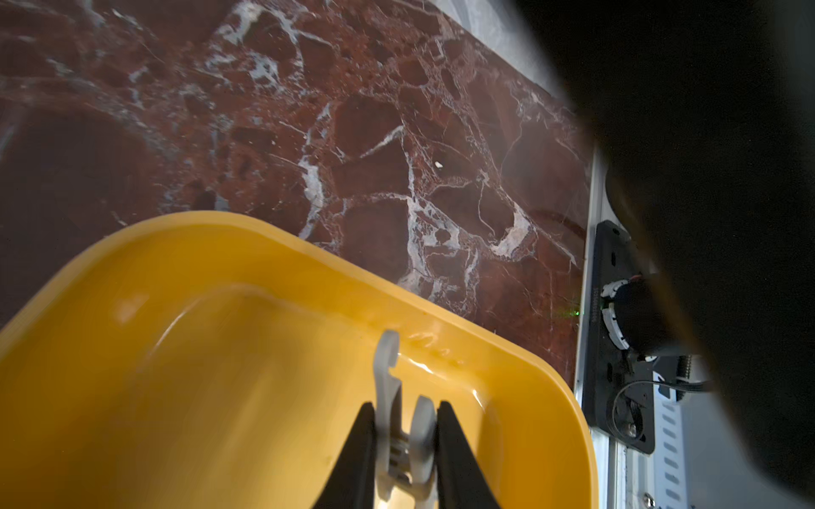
Which way should you move, and how far in each direction, so you point directly at the grey clothespeg at pixel 382,382? Measure in centimetres. Answer in JSON. Count right and up as positive.
Answer:
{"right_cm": -0.7, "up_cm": 1.7}
is the gripper right of the yellow tray at pixel 176,352
Answer in JSON.
Answer:
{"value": true}
Tool tip moves 9 centimeters along its heading. Still short of the yellow tray at pixel 176,352 afterwards? Answer in JSON.
Answer:
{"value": false}
